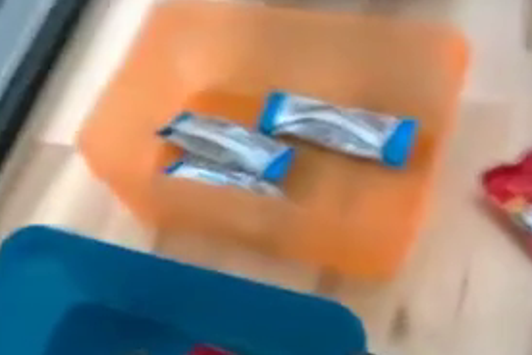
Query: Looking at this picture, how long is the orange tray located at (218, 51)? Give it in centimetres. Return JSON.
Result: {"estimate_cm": 19.1}
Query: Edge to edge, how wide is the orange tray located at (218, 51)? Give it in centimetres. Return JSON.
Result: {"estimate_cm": 13.5}
